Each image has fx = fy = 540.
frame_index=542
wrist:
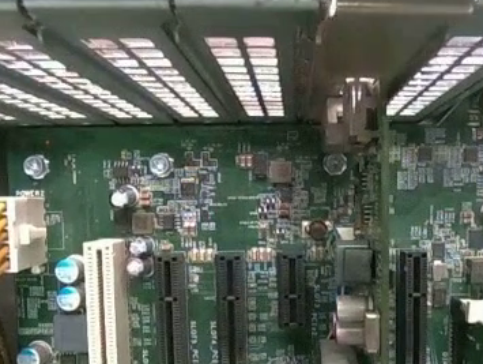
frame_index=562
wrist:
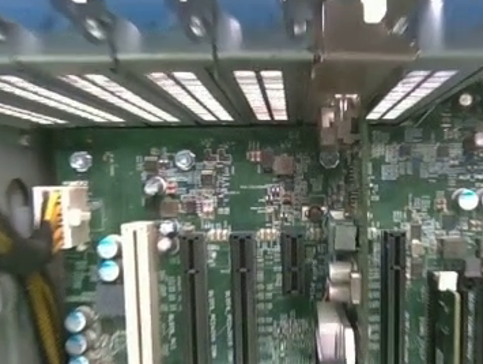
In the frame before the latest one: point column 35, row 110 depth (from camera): 164 millimeters.
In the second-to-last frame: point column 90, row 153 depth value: 192 millimeters.
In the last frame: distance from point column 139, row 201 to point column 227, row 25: 126 millimeters.
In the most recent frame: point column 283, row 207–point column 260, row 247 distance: 19 millimeters.
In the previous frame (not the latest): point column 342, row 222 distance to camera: 181 millimeters.
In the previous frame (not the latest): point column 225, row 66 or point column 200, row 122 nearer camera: Point column 225, row 66.
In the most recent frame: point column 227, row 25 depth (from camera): 114 millimeters.
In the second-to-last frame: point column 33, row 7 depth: 82 millimeters.
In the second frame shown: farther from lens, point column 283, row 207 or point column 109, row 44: Point column 283, row 207.
